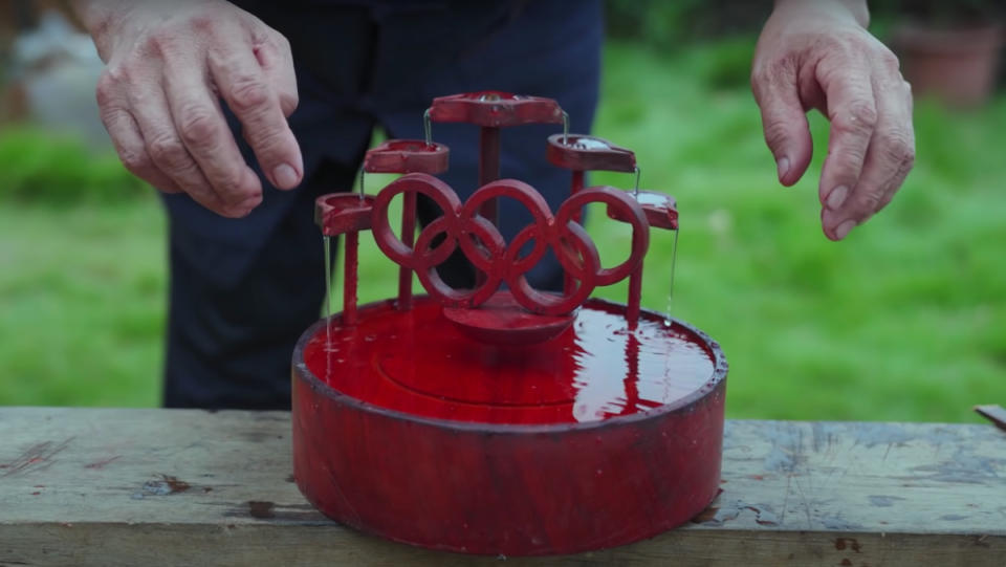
(1) how wide the red wooden fountain is? [cm]
Solution: I'd estimate 23.3 cm.
(2) Calculate the distance from the red wooden fountain near (503, 365) to the olympic rings sculpture near (503, 253). [cm]
Solution: approx 6.2 cm
(3) What's the z-distance of the red wooden fountain from the camera? [cm]
Solution: It's about 92.3 cm away.
(4) How long is the olympic rings sculpture? [cm]
Solution: Estimated 14.4 cm.
(5) what depth is the olympic rings sculpture at
[cm]
Solution: It's about 90.7 cm away.
